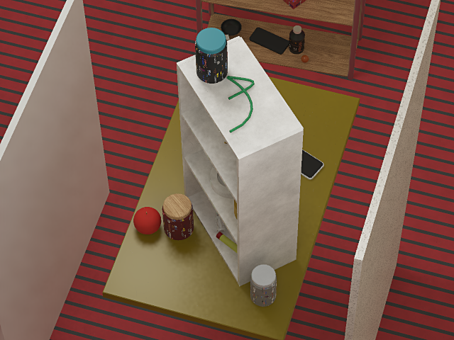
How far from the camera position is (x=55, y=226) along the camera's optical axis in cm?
487.9

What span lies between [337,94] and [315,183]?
31.7 cm

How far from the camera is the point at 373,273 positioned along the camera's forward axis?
163.37 inches

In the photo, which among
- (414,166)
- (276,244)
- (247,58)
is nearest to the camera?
(247,58)

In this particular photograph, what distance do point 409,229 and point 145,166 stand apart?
96.4cm

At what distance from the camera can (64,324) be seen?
517.8 cm

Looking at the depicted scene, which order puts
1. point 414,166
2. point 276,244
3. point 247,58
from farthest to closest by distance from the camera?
point 414,166, point 276,244, point 247,58

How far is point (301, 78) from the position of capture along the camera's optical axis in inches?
225.21

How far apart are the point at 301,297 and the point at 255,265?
1111 millimetres

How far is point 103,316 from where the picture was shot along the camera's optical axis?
5.19 meters

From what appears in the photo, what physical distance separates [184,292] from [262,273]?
24.1 centimetres

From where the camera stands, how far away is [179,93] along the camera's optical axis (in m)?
3.92

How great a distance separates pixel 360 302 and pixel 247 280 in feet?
1.29

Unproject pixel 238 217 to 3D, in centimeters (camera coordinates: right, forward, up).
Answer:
(3.0, 389.4, -12.1)

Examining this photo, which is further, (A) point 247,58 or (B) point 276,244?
(B) point 276,244

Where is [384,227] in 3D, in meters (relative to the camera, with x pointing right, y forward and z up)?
(0.423, 4.139, -0.155)

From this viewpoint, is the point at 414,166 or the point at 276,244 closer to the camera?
the point at 276,244

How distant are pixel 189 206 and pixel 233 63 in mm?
532

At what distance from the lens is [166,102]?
5.67 m

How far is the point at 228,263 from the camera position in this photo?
422.0 centimetres

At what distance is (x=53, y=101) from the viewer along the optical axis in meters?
4.52

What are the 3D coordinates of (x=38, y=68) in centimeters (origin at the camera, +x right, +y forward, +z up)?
(-53.0, 434.1, 28.6)

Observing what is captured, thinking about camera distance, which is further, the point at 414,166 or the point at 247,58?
the point at 414,166
